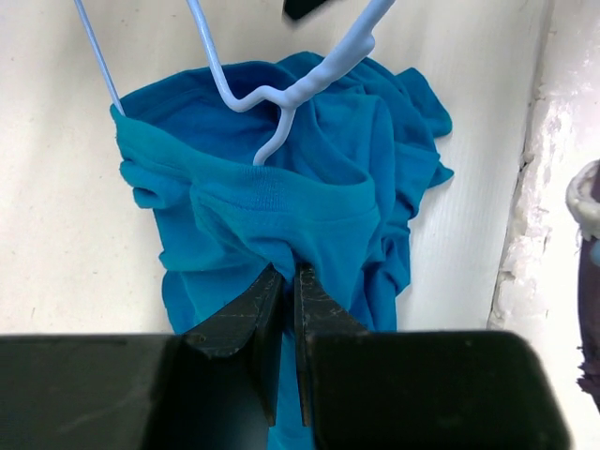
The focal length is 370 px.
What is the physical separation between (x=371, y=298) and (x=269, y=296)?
193 millimetres

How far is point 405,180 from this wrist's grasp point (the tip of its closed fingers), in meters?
0.150

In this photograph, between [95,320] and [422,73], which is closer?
[422,73]

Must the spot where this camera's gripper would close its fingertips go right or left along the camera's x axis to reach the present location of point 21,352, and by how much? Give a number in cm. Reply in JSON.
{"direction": "left", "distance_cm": 2.0}

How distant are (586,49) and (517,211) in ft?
0.474

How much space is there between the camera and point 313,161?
247 millimetres

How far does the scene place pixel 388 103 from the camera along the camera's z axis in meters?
0.287

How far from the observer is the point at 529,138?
0.991ft

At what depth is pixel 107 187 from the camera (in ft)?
1.218

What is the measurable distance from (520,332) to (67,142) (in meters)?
0.468

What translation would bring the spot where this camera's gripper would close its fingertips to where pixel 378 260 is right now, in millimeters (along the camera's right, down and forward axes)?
(62, 6, 123)

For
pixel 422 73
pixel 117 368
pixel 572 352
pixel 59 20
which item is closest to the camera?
pixel 117 368

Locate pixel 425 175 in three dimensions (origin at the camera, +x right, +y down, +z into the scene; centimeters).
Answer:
(9.1, -4.0, 27.1)

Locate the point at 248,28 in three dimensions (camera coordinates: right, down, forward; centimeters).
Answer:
(-5.3, -19.8, 35.8)

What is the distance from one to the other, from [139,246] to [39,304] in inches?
4.97

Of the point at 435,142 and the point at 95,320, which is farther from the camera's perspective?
the point at 95,320

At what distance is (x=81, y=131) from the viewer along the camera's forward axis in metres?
0.383

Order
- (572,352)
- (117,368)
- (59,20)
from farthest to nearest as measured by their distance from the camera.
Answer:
1. (59,20)
2. (572,352)
3. (117,368)

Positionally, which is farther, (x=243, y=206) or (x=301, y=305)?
(x=243, y=206)

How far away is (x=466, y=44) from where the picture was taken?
1.046 feet

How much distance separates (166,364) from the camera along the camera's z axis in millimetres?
35

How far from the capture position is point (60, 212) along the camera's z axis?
0.379 m

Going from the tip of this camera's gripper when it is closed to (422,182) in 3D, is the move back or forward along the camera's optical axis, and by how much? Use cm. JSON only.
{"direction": "forward", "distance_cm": 12.3}

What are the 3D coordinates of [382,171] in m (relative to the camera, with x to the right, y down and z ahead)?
(0.054, -0.040, 0.247)

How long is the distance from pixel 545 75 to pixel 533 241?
14.0cm

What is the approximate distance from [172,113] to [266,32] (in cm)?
18.6

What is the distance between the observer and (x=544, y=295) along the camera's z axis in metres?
0.291
